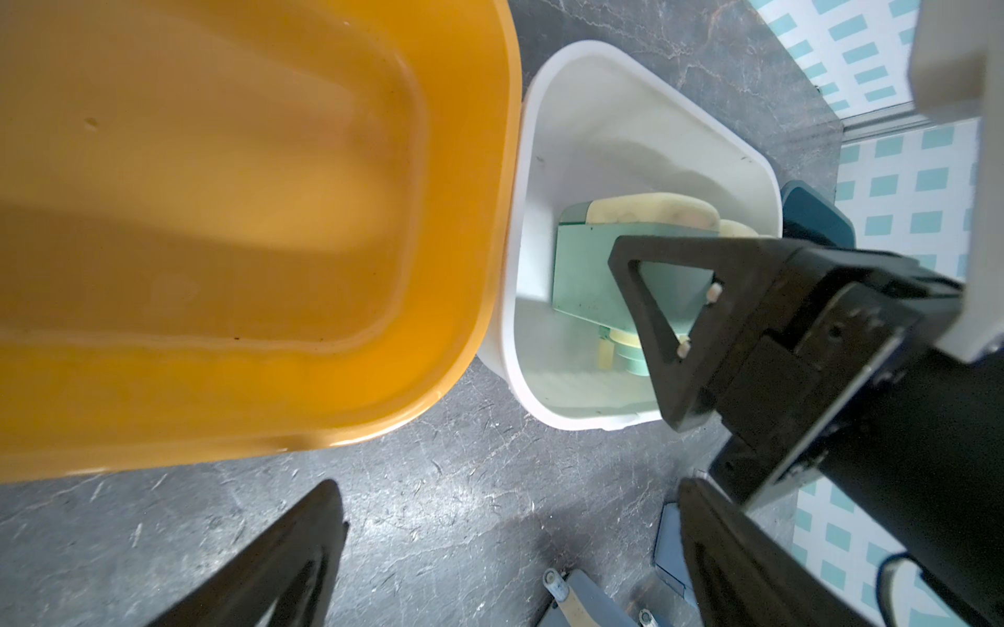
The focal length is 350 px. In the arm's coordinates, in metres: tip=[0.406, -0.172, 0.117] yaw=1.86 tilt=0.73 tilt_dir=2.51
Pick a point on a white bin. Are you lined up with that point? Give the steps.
White bin: at (615, 136)
Spot straight below the gripper: (391, 401)
Gap right in the picture ~ 0.129 m
Gap up in the picture ~ 0.140 m
Picture right, in the arm's axes = (cos(yaw), sin(yaw)) = (cos(1.86), sin(1.86)) = (-0.285, 0.958)
Picture up, in the arm's axes = (-sin(yaw), cos(yaw)) = (-0.958, -0.285)
Move = gap right * picture right + gap up * picture up = 0.129 * (-0.285, 0.958) + 0.140 * (-0.958, -0.285) = (-0.171, 0.084) m
New position = tip + move = (0.406, -0.172) + (-0.171, 0.084) = (0.235, -0.088) m
Distance to move = sqrt((-0.171)**2 + 0.084**2) = 0.191 m
Lined up (within 0.02 m)? 0.191 >= 0.02, so no
